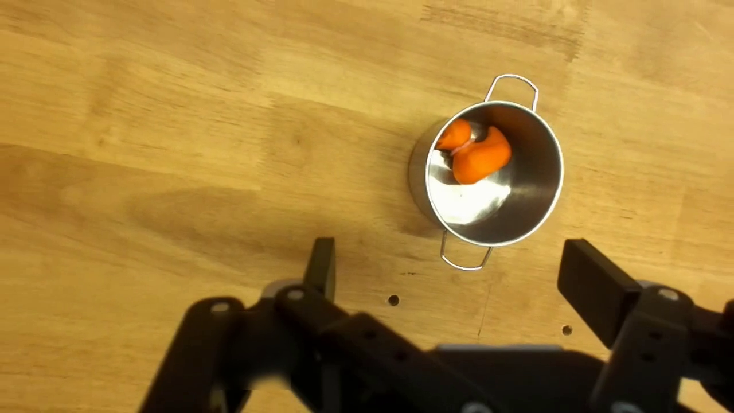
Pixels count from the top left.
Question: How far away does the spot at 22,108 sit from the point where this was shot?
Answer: 0.298 m

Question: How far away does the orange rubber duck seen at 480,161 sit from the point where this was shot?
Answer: 0.320 m

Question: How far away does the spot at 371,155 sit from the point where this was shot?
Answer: 0.333 m

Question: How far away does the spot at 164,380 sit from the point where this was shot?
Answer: 0.084 m

